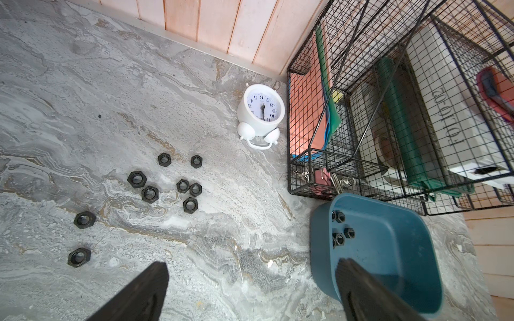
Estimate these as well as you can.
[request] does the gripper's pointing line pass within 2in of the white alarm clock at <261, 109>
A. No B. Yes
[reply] B. Yes
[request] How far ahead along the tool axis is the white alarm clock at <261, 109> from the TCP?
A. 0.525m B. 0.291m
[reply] B. 0.291m
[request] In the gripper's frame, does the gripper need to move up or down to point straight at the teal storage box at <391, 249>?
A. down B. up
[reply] A. down
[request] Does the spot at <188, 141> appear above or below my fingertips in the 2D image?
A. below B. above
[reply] B. above
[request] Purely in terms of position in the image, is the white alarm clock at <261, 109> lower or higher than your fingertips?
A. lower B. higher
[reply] B. higher
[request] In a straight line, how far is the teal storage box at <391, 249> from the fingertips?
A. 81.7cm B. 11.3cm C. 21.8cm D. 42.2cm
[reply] D. 42.2cm
